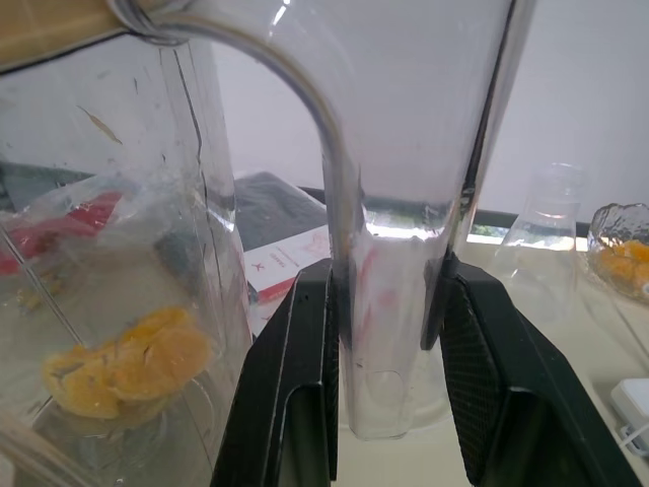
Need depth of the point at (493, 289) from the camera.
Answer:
Maybe 75 millimeters.
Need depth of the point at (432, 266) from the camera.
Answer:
Maybe 77 millimeters.
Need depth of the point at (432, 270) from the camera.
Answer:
Maybe 78 millimeters.
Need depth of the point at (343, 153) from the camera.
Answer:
Maybe 68 millimeters.
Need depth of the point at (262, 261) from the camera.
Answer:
Maybe 409 millimeters.
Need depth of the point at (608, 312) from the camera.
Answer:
Maybe 397 millimeters.
